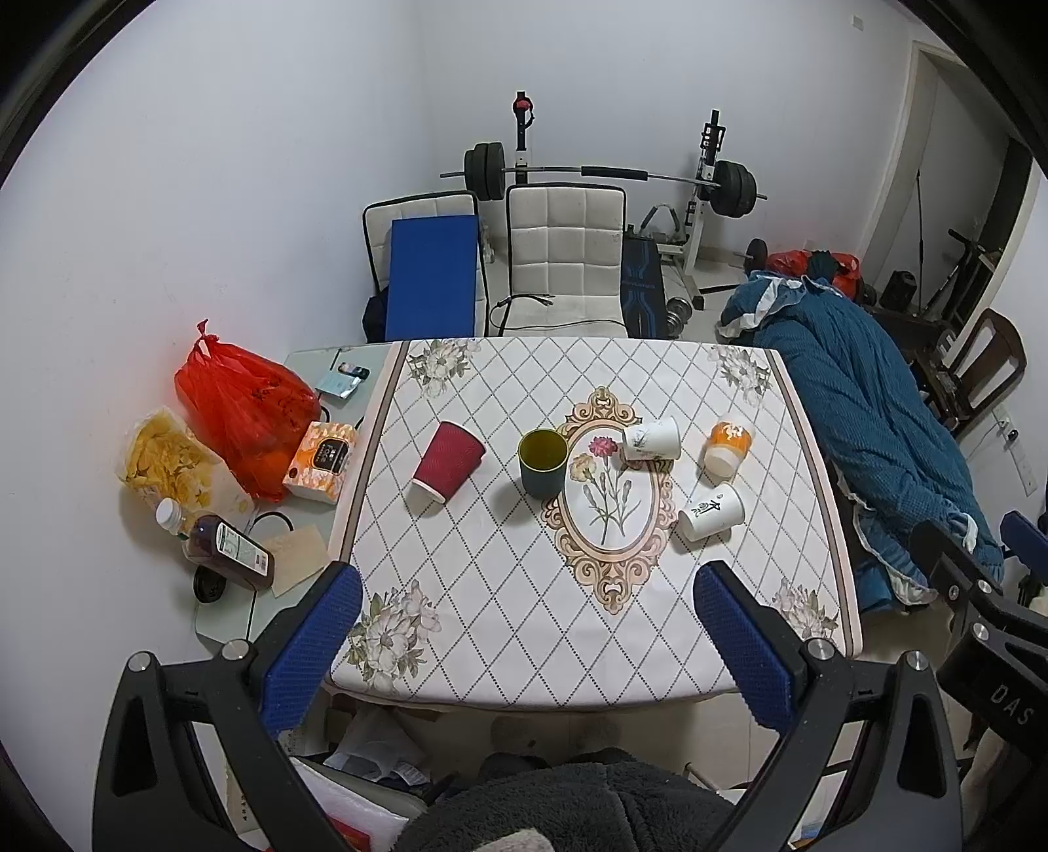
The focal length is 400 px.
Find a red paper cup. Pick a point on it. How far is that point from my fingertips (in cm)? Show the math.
Where the fingertips would meet: at (525, 550), depth ≈ 13.1 cm
Red paper cup: at (447, 461), depth ≈ 60.2 cm
Forward = object depth - fingertip depth = 60.2 - 13.1 = 47.1 cm
Right of the fingertips ≈ -11.9 cm
Down from the fingertips ≈ -1.1 cm
Distance = sqrt(forward^2 + right^2 + down^2) = sqrt(47.1^2 + (-11.9)^2 + (-1.1)^2) = 48.6 cm
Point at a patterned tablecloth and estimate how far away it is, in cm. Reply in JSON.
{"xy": [498, 590], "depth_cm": 55.3}
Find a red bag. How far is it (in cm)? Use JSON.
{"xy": [243, 407], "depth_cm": 56.7}
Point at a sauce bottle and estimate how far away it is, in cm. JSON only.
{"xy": [230, 551], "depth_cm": 45.5}
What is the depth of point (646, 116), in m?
1.559
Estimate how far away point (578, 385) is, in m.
0.764
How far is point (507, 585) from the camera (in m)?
0.557
